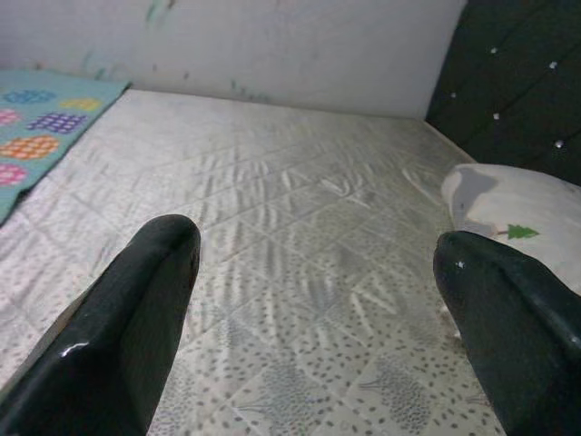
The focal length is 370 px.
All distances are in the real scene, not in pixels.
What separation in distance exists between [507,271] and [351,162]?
1.045m

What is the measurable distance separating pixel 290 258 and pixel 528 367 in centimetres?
61.1

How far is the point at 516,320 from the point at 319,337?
49.0 cm

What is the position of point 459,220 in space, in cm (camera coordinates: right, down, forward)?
(33.1, 0.4, 75.5)

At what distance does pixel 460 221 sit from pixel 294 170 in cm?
43.6

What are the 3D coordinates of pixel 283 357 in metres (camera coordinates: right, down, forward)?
(-0.018, 0.187, 0.498)

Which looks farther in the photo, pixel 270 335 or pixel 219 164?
pixel 219 164

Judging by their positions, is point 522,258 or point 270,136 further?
point 270,136

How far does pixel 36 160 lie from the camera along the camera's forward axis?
0.821m

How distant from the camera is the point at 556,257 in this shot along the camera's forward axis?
21.60 inches

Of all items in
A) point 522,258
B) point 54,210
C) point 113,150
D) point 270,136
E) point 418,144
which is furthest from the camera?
point 418,144

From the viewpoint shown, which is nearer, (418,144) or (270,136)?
(270,136)

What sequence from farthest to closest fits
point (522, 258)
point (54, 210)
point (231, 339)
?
point (54, 210)
point (231, 339)
point (522, 258)

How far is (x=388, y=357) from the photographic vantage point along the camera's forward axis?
52.6 cm

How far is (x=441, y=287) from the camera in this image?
4.00 inches

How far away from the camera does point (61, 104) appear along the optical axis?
43.23 inches

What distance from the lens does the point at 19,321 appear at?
481 millimetres

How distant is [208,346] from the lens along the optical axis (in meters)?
0.493

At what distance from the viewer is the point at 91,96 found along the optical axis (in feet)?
3.891

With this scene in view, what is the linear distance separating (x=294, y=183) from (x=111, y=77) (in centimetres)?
91.1

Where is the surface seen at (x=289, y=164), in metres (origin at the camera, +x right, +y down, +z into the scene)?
(-0.021, -0.145, 1.013)

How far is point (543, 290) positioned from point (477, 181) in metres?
0.820

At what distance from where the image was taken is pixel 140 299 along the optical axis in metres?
0.066
